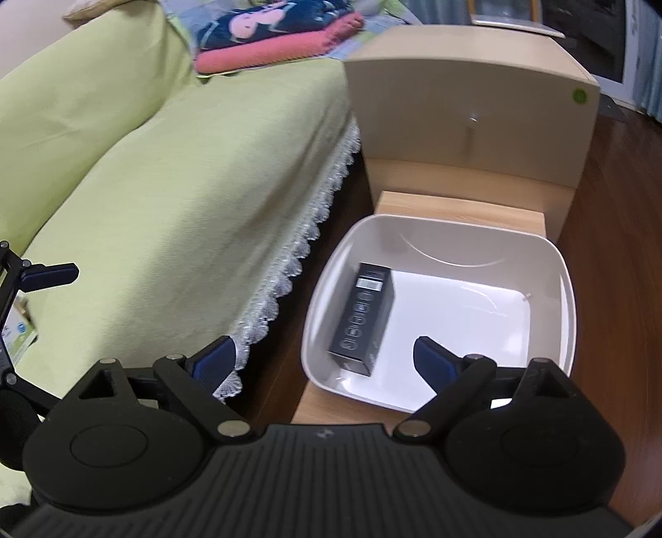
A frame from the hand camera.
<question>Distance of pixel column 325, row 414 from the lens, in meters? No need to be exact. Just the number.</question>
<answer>0.38</answer>
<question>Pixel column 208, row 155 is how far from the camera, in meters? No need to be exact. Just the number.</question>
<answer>0.44</answer>
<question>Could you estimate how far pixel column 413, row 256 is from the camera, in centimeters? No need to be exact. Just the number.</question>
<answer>43</answer>
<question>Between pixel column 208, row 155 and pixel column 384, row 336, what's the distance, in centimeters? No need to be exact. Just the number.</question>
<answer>38</answer>
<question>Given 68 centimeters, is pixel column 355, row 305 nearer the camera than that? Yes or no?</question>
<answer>Yes.</answer>
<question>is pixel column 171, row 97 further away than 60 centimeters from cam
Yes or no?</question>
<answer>Yes.</answer>
